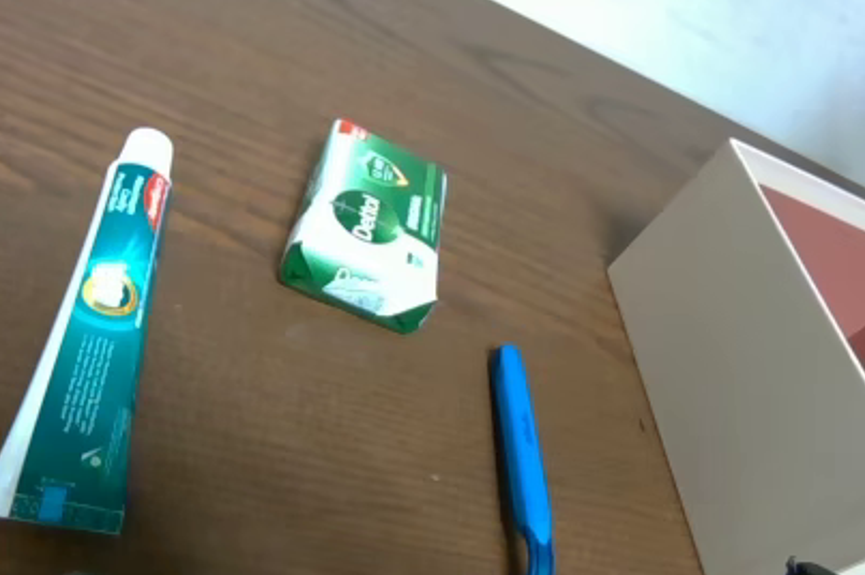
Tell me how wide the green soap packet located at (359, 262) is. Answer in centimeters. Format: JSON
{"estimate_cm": 5.4}

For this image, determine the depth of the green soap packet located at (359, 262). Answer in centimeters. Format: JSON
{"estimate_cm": 25.4}

